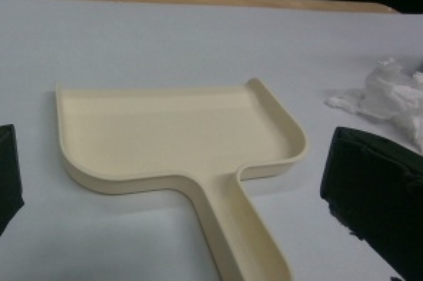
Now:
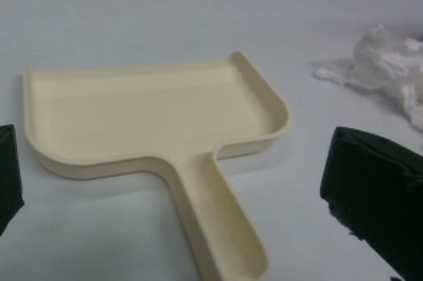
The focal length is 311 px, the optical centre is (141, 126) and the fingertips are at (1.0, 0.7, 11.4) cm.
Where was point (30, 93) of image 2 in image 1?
[61, 109]
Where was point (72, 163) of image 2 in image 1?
[103, 178]
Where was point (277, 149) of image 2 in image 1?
[296, 173]
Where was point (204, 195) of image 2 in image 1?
[228, 213]
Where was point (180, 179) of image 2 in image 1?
[206, 197]
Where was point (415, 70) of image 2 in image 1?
out of view
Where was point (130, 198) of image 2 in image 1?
[157, 214]
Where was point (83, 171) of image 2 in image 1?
[114, 186]
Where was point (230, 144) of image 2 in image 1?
[252, 166]
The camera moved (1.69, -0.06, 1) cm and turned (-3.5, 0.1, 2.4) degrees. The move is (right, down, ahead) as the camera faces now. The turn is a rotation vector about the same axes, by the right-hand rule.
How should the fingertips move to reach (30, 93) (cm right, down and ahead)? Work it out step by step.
Same point in image 1: (61, 109)
Lens distortion: small
Without the rotation = (61, 109) rotated by (3.5, -0.1, -2.4) degrees = (59, 93)
Shift in x = 59 - 30 = 29 px
Pixels from centre = 59 - 141 = -82 px
Depth = (focal length * move right - pixels from centre * move ahead) / shift = (311 * 1.69 - (-82) * 1) / 29 = (525.59 - (-82)) / 29 = 607.59 / 29 = 21.0 cm
Right of the camera = (x - centre x) * depth / focal length = (30 - 141) * 21.0 / 311 = -7.5 cm
Down from the camera = (y - centre y) * depth / focal length = (93 - 126) * 21.0 / 311 = -2.2 cm
Offset = (right, down, depth) - fingertips = (-7.5, -2.2, 21.0) - (1.0, 0.7, 11.4) = (-8.5, -2.9, 9.6) cm
Between the fingers? no
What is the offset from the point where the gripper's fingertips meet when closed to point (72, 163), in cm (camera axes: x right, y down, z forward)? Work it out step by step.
Same point in image 1: (103, 178)
Lens distortion: small
Without the rotation = (103, 178) rotated by (3.5, -0.1, -2.4) degrees = (105, 160)
Shift in x = 105 - 72 = 33 px
Pixels from centre = 105 - 141 = -36 px
Depth = (focal length * move right - pixels from centre * move ahead) / shift = (311 * 1.69 - (-36) * 1) / 33 = (525.59 - (-36)) / 33 = 561.59 / 33 = 17.0 cm
Right of the camera = (x - centre x) * depth / focal length = (72 - 141) * 17.0 / 311 = -3.8 cm
Down from the camera = (y - centre y) * depth / focal length = (163 - 126) * 17.0 / 311 = 2.0 cm
Offset = (right, down, depth) - fingertips = (-3.8, 2.0, 17.0) - (1.0, 0.7, 11.4) = (-4.8, 1.3, 5.6) cm
Between the fingers? no
